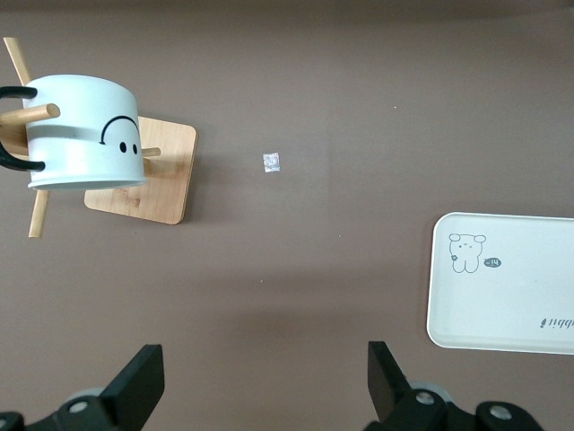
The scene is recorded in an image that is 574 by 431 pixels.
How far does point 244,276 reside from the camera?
1.861 ft

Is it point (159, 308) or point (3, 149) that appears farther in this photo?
point (159, 308)

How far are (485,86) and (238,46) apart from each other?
15.68 inches

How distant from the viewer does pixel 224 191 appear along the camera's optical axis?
56.2 centimetres

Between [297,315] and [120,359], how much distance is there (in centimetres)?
30.6

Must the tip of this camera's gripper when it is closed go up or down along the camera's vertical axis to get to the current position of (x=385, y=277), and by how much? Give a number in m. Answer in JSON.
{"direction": "down", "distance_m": 0.031}

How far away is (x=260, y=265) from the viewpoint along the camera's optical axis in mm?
566

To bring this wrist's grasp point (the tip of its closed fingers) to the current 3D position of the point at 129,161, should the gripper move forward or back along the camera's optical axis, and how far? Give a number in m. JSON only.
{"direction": "forward", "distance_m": 0.141}

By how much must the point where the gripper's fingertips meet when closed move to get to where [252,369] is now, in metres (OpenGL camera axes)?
(-0.052, -0.186, -0.410)

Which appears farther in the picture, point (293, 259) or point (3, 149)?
point (293, 259)

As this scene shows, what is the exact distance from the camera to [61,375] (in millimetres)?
581

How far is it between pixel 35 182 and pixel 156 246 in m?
0.30

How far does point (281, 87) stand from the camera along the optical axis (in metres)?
0.55

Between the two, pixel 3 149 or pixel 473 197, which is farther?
pixel 473 197

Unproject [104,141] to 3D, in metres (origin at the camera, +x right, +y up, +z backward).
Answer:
(-0.153, 0.065, -0.285)

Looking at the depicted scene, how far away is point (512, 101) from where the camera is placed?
0.55 metres

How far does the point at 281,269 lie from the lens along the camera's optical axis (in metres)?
0.57

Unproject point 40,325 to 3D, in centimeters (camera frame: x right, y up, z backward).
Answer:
(-41.8, -17.8, -57.8)

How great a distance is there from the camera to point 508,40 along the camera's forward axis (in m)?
0.54

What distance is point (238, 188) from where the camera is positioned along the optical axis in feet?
1.84

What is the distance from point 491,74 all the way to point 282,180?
1.223 ft

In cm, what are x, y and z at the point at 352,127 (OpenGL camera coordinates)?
(10.1, 14.6, -55.4)

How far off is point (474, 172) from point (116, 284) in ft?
2.01

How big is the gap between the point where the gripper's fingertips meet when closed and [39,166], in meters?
0.23

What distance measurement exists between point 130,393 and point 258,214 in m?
0.45
